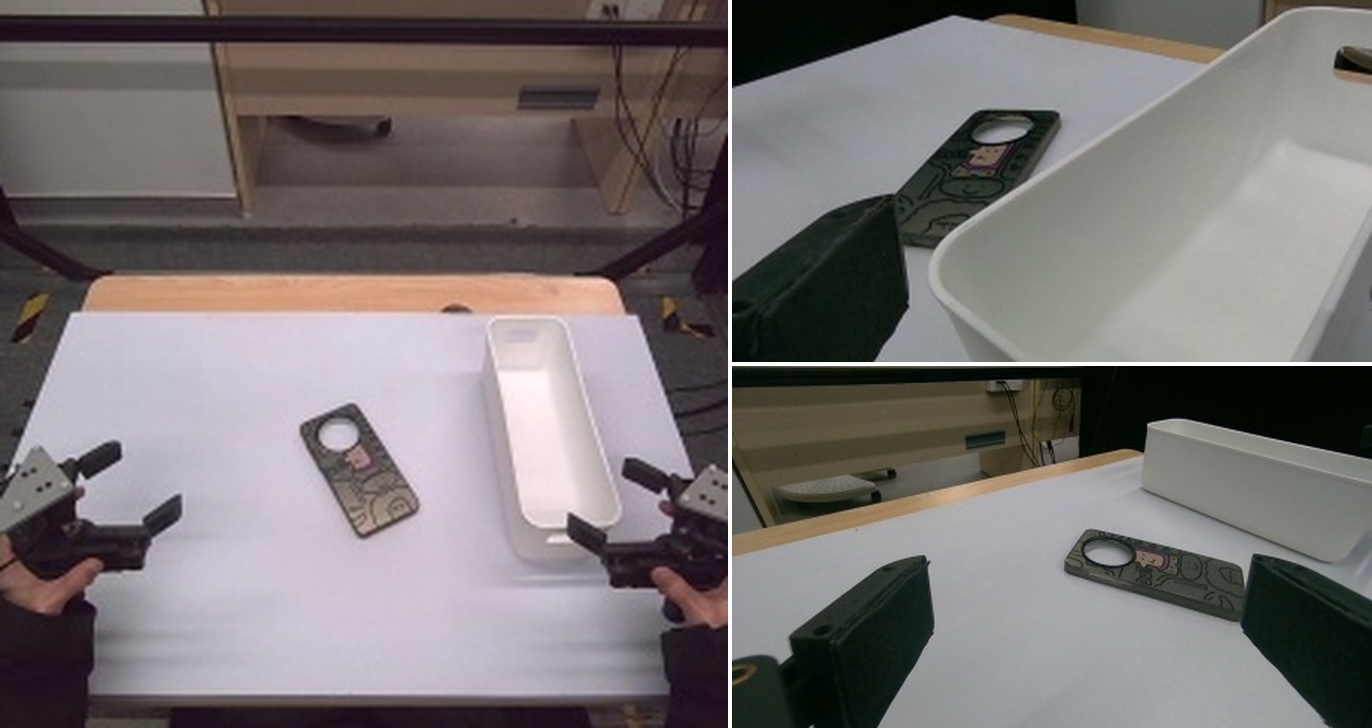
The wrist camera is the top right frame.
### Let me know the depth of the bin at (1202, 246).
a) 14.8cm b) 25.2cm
b

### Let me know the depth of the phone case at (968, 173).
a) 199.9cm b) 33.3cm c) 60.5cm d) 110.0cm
b

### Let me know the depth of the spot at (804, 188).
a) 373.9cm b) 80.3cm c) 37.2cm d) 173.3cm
c

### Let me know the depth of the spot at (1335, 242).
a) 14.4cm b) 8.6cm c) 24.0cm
c

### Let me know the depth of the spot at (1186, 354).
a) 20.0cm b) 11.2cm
a

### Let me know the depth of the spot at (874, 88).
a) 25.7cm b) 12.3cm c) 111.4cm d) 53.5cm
d

